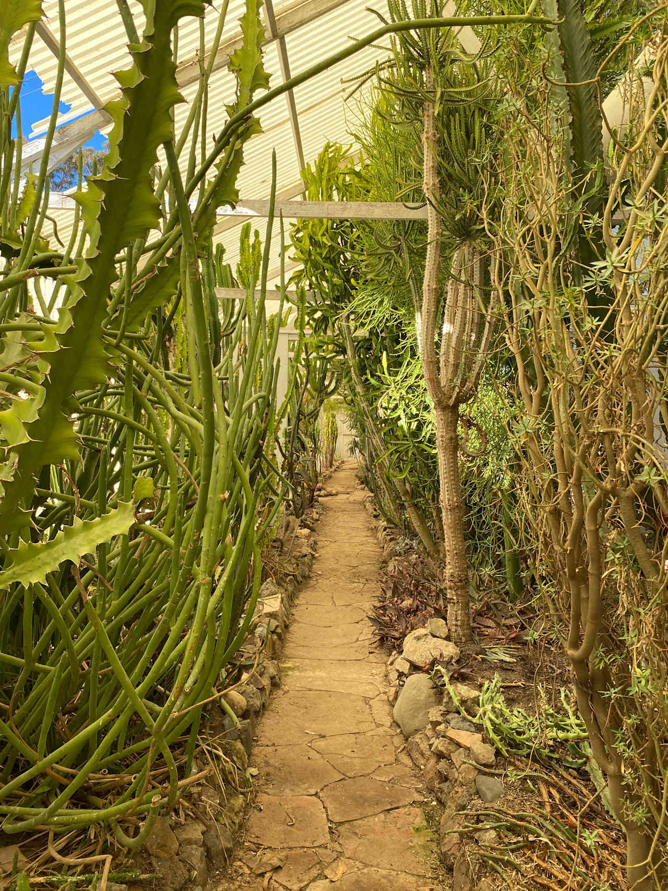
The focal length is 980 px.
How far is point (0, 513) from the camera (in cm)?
249.6
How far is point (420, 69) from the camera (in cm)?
493.9
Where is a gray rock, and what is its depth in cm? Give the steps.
Pixel: (415, 704)
Endpoints: (405, 736), (424, 675)
Size in pixels = √((424 - 405)² + (736 - 675)²) = 64 px
Actual size ≈ 31.5 cm
Distance from the camera = focal length · actual size / size in pixels = 980 · 31.5 / 64 = 482.3 cm
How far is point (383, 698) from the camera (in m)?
5.270
